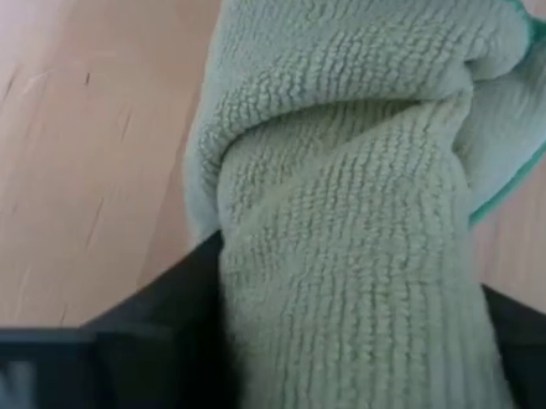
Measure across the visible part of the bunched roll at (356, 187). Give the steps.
Physical span: about 9.0 cm
Edge pixels: (185, 187), (513, 187)
Span in pixels = 513 - 185 = 328 px
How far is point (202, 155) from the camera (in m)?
0.096
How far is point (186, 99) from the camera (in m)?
0.117
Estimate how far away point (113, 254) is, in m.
0.112
